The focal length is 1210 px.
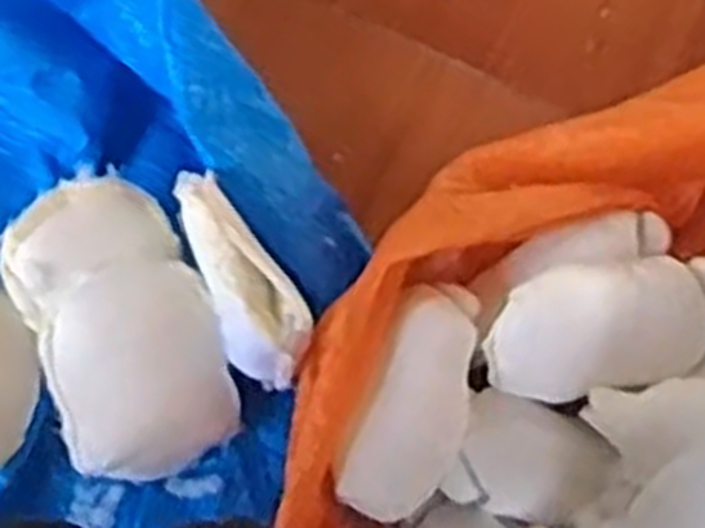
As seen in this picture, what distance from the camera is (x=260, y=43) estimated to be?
115.1 centimetres

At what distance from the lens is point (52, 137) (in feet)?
3.57

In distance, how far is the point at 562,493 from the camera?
3.018 ft

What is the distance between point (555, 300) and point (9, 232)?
0.44 meters

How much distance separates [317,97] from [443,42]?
15.7cm

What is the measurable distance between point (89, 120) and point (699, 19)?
605 mm

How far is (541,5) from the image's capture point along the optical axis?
1241 millimetres

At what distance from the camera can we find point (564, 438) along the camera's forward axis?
0.95 meters

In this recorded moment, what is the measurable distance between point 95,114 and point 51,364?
26.6cm

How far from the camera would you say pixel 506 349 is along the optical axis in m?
0.94

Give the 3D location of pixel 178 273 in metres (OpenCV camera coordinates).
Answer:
(-0.140, 0.008, 0.962)

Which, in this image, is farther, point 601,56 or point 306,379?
point 601,56

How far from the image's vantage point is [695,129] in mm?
1047

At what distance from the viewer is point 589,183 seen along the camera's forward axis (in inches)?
41.33

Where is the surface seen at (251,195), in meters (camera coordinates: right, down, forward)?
(-0.084, -0.056, 0.989)

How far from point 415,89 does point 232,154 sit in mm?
244

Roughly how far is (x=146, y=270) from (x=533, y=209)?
1.059ft

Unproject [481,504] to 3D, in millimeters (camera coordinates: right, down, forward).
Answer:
(97, 182, 921)

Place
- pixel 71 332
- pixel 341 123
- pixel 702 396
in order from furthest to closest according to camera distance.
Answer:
pixel 341 123 → pixel 71 332 → pixel 702 396

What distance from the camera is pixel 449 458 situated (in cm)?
90.3

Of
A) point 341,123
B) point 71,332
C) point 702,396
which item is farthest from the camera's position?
point 341,123

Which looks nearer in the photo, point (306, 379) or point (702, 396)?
point (702, 396)

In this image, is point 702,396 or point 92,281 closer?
point 702,396
